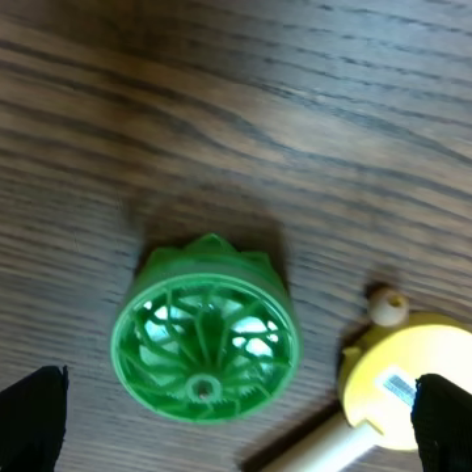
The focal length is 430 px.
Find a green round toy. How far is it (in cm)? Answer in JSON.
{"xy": [205, 345], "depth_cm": 10.5}
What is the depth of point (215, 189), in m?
0.120
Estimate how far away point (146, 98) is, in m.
0.110
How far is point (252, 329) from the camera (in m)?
0.110
